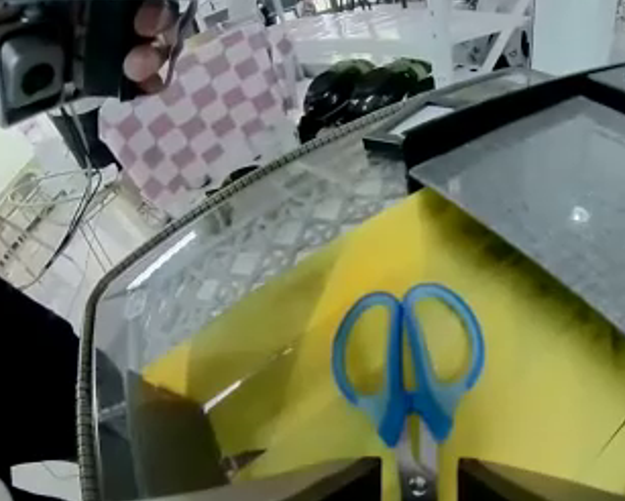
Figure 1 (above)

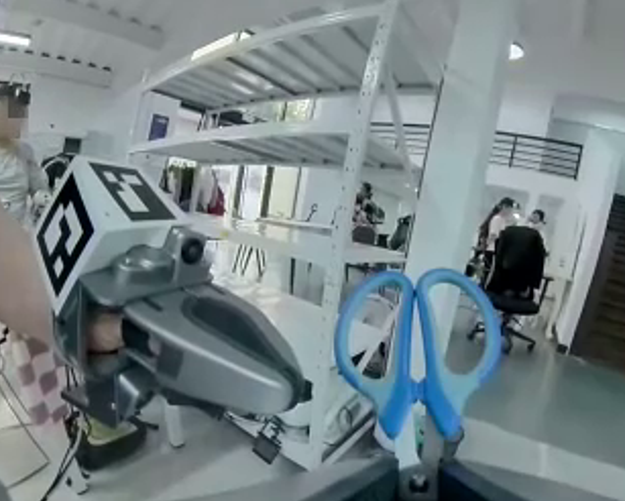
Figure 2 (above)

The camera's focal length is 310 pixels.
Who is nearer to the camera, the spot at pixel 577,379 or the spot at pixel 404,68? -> The spot at pixel 404,68.
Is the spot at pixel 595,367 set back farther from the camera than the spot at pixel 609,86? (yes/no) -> No.
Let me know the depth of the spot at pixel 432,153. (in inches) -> 49.9 inches.
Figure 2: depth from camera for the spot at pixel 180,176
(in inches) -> 222.8 inches.
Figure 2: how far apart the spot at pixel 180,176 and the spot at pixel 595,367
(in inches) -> 259.2 inches.
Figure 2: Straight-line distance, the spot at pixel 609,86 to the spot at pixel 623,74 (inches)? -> 21.5 inches.
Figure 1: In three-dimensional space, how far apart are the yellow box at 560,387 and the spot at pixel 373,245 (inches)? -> 4.4 inches.
